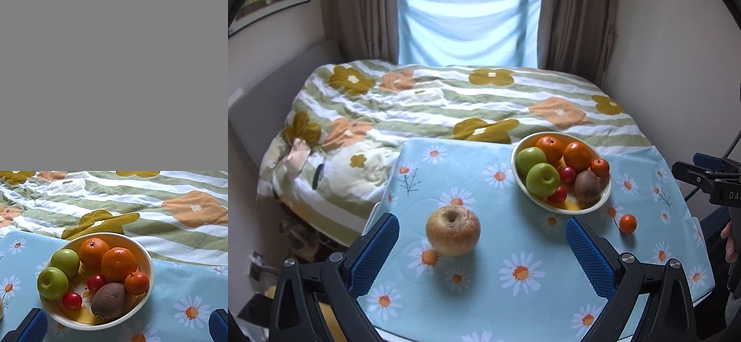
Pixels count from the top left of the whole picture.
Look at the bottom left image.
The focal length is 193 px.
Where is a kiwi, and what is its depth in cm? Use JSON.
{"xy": [110, 301], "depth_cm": 27.2}
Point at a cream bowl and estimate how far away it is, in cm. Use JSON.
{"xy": [147, 290], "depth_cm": 28.9}
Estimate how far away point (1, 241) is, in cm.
44.9
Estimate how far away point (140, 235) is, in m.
0.674
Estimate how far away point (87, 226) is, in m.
0.732
